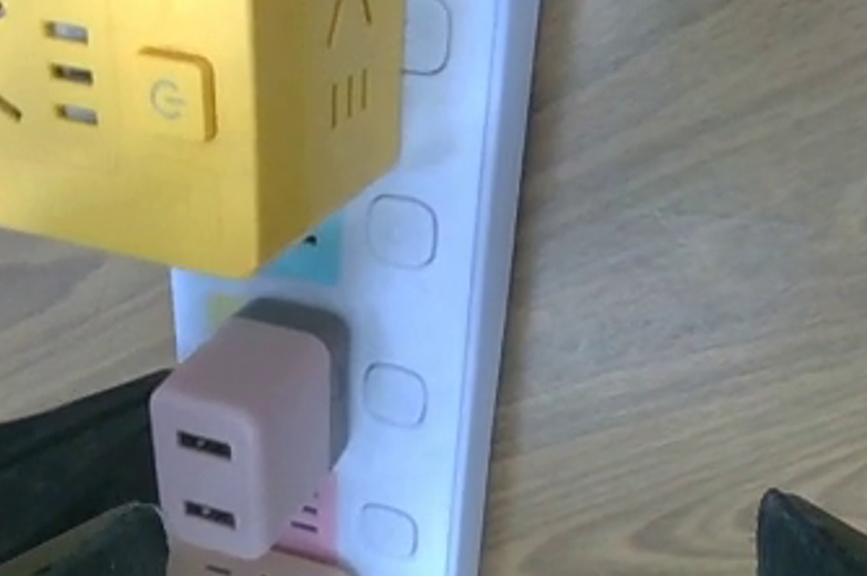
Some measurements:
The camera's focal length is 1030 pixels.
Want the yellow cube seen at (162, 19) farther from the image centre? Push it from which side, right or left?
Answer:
right
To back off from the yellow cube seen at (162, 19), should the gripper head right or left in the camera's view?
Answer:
right
